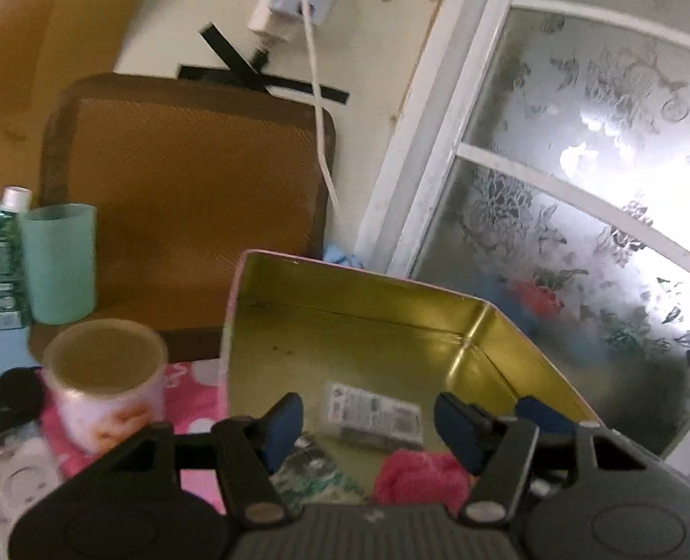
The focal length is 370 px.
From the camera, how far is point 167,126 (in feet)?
1.145

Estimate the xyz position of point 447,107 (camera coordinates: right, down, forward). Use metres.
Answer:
(0.156, -0.276, 0.532)

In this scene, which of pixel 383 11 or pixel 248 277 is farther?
pixel 383 11

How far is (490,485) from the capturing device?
0.060m

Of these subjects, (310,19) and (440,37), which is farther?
(440,37)

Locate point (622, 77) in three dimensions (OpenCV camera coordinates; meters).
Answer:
(0.339, -0.269, 0.325)

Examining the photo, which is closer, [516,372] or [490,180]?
[516,372]

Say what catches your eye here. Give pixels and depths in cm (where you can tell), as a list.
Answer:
- teal cup (59, 262): 28.1 cm
- open gold-lined tin box (365, 330): 42.9 cm
- small printed packet (375, 415): 28.0 cm
- pale mug (107, 375): 19.4 cm
- green bottle (4, 265)
- window (591, 195)

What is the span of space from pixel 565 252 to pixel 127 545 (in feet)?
1.616

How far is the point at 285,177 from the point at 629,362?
487 millimetres

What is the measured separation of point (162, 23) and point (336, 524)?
456 millimetres

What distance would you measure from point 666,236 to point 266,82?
505 millimetres

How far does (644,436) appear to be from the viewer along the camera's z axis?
1.046 feet

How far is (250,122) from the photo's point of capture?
0.403 meters

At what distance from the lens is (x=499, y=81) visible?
47.0cm

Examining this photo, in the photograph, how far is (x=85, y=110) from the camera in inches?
11.28

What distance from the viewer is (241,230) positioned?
1.504 feet

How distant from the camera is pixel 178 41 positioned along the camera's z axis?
0.324 m
